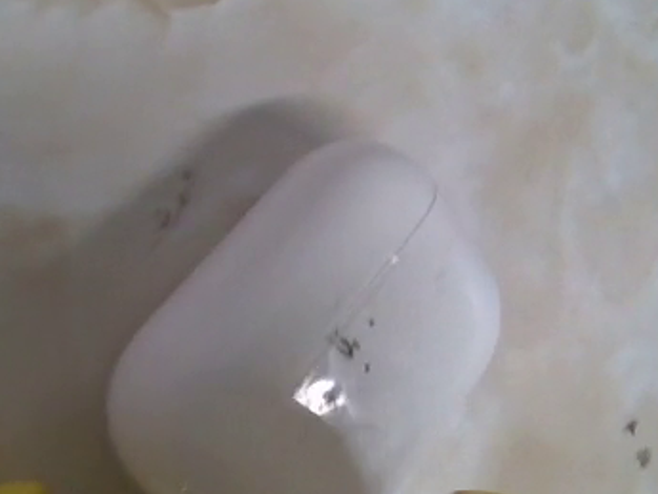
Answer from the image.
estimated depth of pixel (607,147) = 6.3 in
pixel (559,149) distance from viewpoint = 6.0 in
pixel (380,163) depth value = 4.2 in
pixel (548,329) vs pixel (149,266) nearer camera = Pixel (149,266)
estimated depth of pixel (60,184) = 3.9 in
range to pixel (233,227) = 4.5 in
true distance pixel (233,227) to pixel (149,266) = 0.6 in
